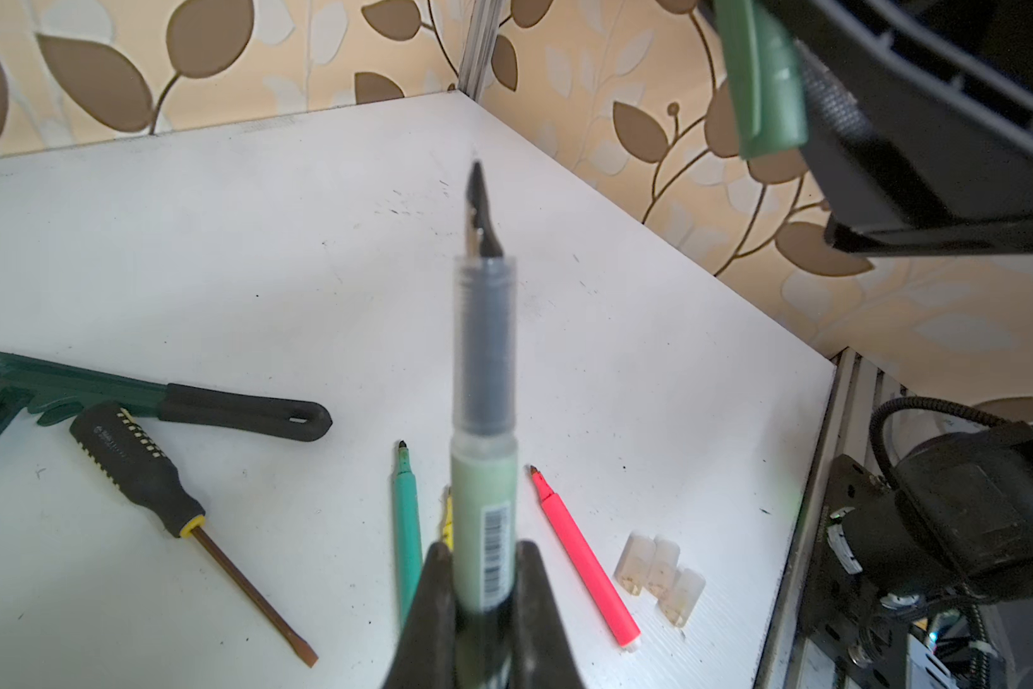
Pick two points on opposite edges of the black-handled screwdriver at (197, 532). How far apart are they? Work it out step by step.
True size ≈ 18.7 cm
Edges: (86, 409), (315, 662)
Size in the image = √((315 - 86)² + (662 - 409)²) = 341 px
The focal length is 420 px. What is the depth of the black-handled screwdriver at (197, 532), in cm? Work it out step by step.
Depth = focal length × true size / size in the image = 420 × 18.7 / 341 = 23.0 cm
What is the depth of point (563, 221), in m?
0.572
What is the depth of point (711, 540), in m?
0.333
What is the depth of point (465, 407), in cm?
6.7
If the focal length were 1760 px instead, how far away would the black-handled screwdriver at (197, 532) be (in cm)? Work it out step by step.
Depth = focal length × true size / size in the image = 1760 × 18.7 / 341 = 96.5 cm
